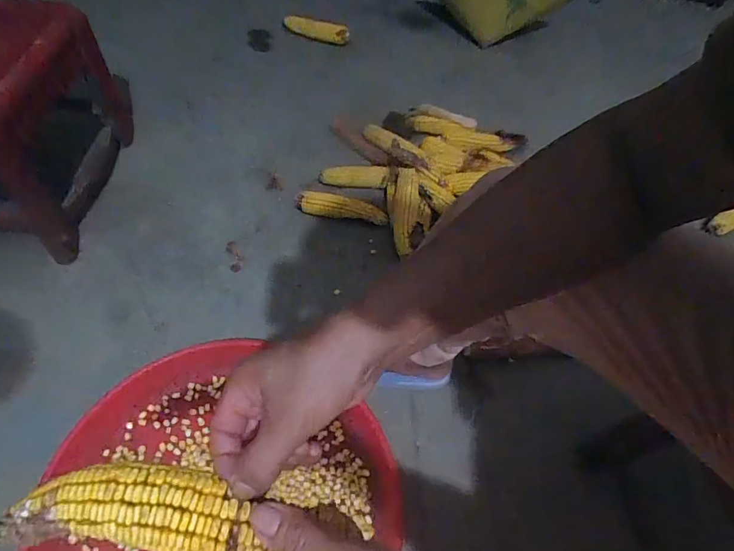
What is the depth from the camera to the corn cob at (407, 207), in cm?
94.3
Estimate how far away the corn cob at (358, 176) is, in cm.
104.1
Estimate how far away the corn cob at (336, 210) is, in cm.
97.6
